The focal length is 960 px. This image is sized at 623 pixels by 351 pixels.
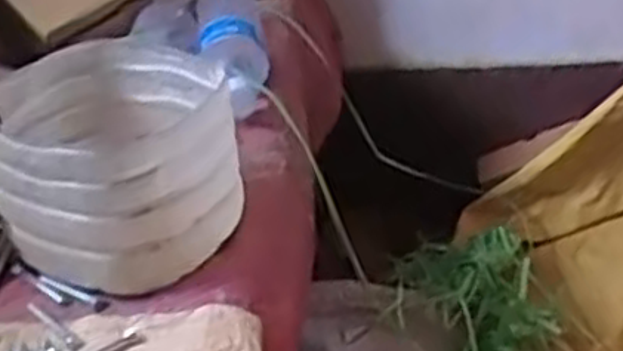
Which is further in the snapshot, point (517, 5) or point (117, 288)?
point (517, 5)

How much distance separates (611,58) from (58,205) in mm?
909

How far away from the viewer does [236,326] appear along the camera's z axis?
62.0 centimetres

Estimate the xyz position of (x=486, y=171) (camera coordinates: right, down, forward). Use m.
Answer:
(0.249, -0.006, 1.356)

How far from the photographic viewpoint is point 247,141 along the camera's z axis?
0.818m

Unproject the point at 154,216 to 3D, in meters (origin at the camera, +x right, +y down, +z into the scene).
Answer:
(-0.101, 0.027, 0.620)

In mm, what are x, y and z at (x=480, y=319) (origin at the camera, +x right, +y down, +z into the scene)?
(198, 168, 1115)

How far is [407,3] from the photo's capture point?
125.2 centimetres

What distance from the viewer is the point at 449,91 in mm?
1303

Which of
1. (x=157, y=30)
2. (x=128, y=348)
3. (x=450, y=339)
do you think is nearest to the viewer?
(x=128, y=348)

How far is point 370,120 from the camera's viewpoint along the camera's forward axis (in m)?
1.258

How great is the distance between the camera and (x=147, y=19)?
98.1 centimetres

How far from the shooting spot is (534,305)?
111.8cm

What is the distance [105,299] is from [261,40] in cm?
36.5

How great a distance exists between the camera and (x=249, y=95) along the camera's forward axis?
83.5 cm

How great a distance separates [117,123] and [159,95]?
4.5cm

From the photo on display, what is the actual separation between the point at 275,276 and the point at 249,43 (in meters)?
0.286

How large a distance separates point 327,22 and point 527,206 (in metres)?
0.352

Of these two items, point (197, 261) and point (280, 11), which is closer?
point (197, 261)

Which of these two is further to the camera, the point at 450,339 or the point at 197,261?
the point at 450,339

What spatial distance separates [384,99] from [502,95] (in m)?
0.164

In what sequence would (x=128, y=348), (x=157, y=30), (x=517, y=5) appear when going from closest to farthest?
(x=128, y=348) → (x=157, y=30) → (x=517, y=5)

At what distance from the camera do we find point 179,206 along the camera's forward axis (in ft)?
2.075
